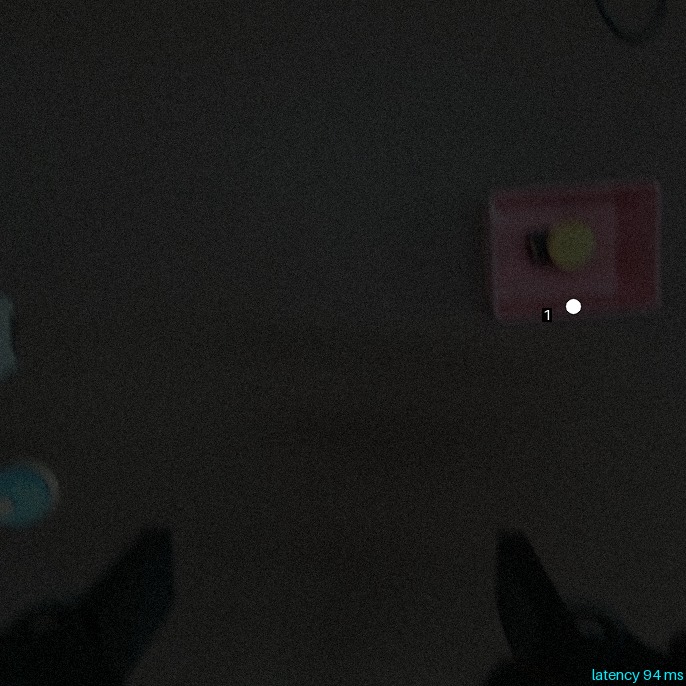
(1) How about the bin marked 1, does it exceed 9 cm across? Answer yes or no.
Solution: yes
